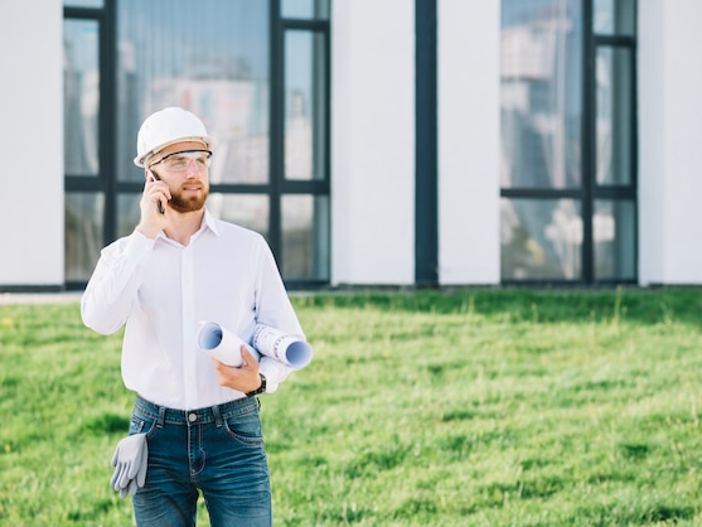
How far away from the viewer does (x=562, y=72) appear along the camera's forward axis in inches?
822

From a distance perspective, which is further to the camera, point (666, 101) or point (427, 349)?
point (666, 101)

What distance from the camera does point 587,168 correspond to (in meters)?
20.8

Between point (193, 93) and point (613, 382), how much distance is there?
8.39m

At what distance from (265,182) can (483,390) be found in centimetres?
801

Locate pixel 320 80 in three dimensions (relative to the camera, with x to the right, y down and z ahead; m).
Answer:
(-0.33, -2.01, 19.72)

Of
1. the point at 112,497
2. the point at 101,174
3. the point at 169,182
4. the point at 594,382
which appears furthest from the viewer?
the point at 101,174

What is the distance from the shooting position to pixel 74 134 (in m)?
18.8

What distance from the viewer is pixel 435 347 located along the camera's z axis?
535 inches

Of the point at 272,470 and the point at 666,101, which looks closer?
the point at 272,470

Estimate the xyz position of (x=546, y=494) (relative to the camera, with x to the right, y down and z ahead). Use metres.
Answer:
(1.04, 1.23, 9.56)

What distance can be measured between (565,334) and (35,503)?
581 cm

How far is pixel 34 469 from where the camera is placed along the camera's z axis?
10.2 metres

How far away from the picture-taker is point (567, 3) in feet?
68.6

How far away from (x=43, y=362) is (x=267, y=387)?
7.53 meters

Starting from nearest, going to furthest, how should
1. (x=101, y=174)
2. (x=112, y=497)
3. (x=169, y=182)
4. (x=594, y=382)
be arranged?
(x=169, y=182)
(x=112, y=497)
(x=594, y=382)
(x=101, y=174)

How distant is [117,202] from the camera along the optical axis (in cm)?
1885

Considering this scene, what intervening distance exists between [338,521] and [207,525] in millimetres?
734

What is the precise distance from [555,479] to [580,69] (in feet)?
38.8

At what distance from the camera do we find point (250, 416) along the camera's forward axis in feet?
17.8

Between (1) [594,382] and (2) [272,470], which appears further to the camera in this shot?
(1) [594,382]

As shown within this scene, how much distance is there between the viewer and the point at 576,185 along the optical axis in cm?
2086

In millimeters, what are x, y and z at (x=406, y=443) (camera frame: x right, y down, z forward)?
(325, 1054, 10532)
